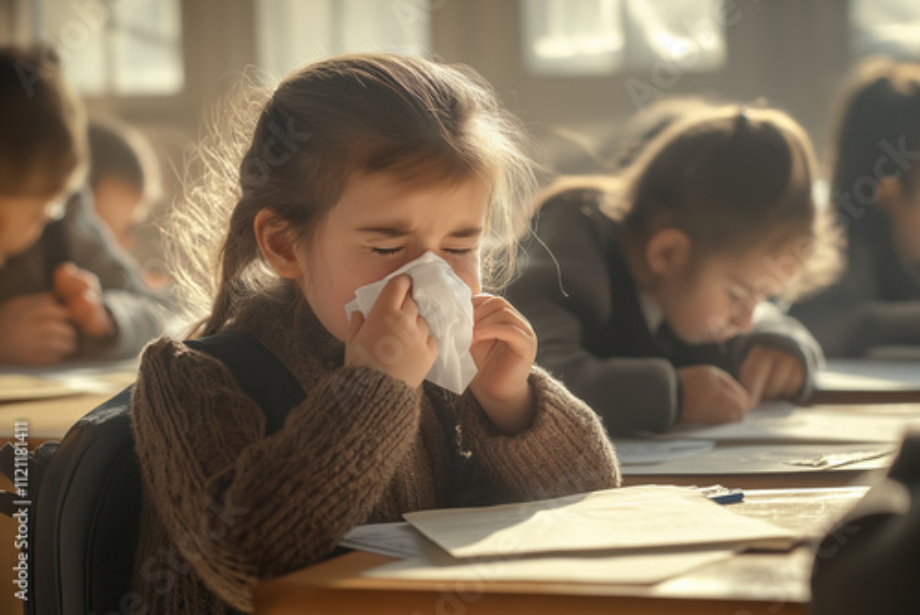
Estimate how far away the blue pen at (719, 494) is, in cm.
147.4
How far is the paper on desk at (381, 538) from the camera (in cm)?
138.7
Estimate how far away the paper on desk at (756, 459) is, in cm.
166.9
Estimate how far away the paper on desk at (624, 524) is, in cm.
138.3
